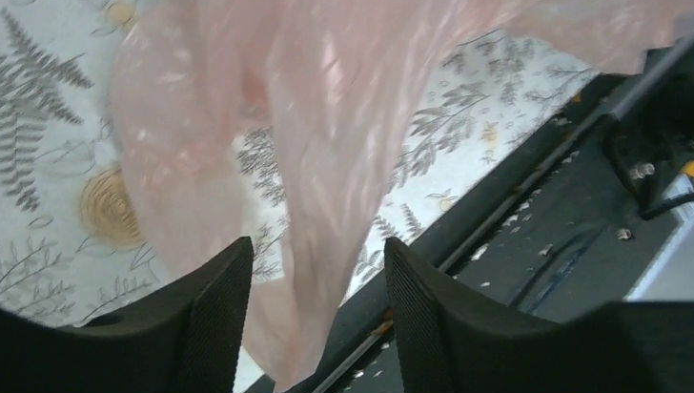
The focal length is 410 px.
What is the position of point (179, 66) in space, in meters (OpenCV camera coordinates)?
(-0.086, -0.067, 0.204)

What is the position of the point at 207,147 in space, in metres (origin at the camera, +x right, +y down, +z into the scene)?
(-0.074, -0.026, 0.211)

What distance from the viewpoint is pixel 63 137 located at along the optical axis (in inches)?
7.31

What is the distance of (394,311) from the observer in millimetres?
139

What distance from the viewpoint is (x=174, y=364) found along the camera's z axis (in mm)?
72

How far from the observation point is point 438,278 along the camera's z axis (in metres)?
0.107

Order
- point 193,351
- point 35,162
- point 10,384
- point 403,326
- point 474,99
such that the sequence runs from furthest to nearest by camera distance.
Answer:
point 474,99
point 35,162
point 403,326
point 193,351
point 10,384

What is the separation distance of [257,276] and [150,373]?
16.0 centimetres

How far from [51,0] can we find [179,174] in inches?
4.03

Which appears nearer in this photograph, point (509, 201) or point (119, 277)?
point (119, 277)

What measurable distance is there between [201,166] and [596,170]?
11.72 inches

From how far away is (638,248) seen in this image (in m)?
0.339

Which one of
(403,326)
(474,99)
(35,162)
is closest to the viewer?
(403,326)

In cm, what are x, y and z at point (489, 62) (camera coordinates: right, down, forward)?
(10.2, -9.6, 29.6)

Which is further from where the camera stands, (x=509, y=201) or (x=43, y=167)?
(x=509, y=201)

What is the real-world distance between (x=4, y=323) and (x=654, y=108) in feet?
1.438

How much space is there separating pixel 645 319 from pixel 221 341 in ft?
0.309

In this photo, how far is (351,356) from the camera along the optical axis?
0.242 m

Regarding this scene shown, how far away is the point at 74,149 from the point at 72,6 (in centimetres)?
7.1

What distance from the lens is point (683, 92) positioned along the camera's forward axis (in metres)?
0.348

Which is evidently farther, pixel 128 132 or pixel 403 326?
pixel 128 132

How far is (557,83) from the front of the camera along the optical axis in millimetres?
322

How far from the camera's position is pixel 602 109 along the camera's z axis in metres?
0.346
